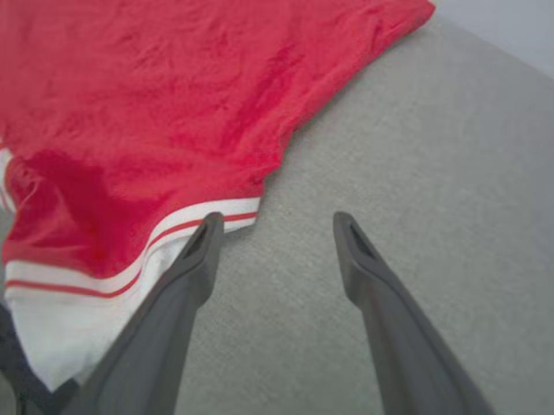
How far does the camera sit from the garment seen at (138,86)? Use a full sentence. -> The distance from the camera to the garment seen at (138,86) is 21.5cm.
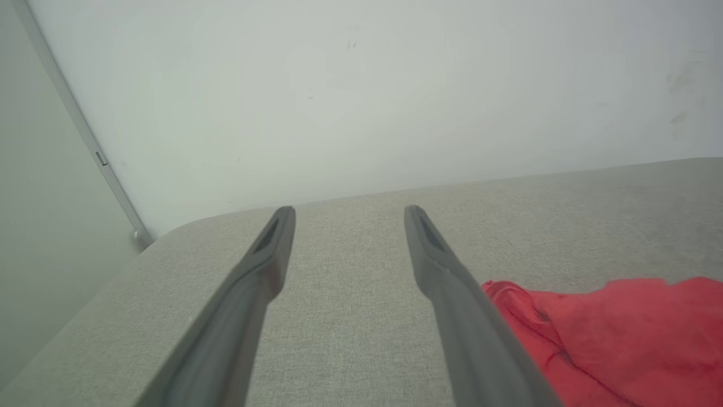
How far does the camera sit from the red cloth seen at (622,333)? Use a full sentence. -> The distance from the camera to the red cloth seen at (622,333) is 15.8cm.
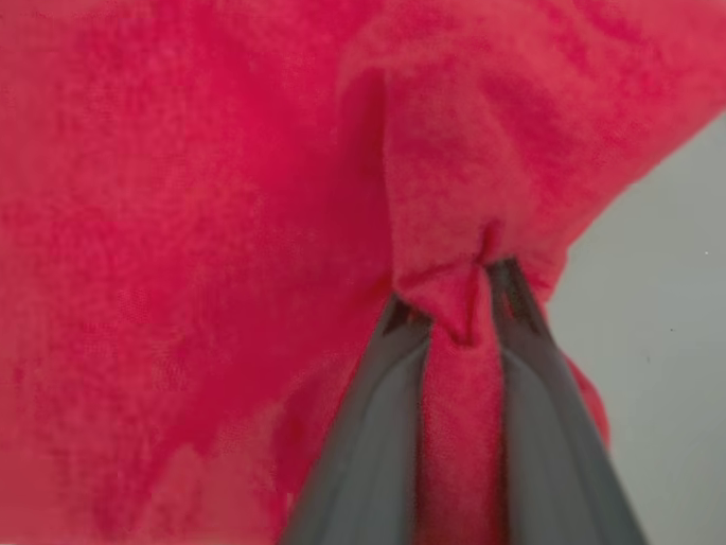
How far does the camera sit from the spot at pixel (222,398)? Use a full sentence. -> The distance from the camera to the spot at pixel (222,398) is 14.6cm.
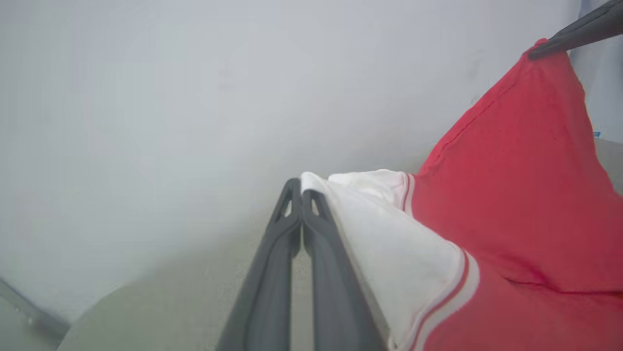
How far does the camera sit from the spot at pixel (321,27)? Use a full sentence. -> The distance from the camera to the spot at pixel (321,27) is 53.2cm.
